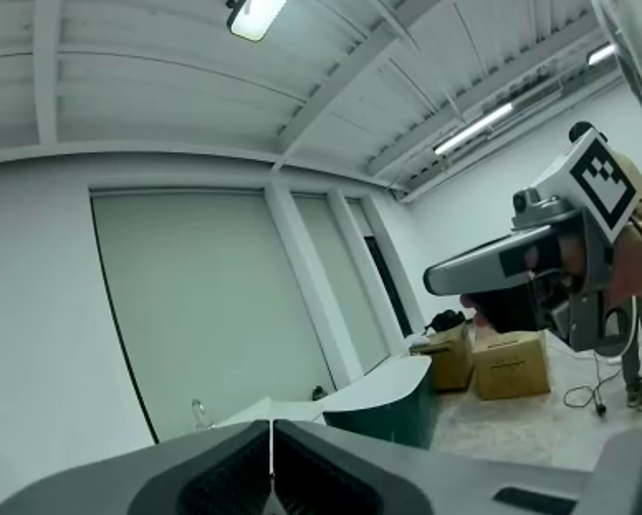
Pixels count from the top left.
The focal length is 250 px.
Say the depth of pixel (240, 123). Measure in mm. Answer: It's about 1968 mm away.
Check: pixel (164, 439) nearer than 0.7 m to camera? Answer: No.
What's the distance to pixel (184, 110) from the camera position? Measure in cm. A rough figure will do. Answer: Depth: 155 cm.
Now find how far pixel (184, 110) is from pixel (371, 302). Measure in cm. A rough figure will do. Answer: Roughly 270 cm in a straight line.
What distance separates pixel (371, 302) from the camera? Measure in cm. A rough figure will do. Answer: Somewhere near 303 cm.
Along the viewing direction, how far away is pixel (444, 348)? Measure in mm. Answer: Somewhere near 2235 mm.
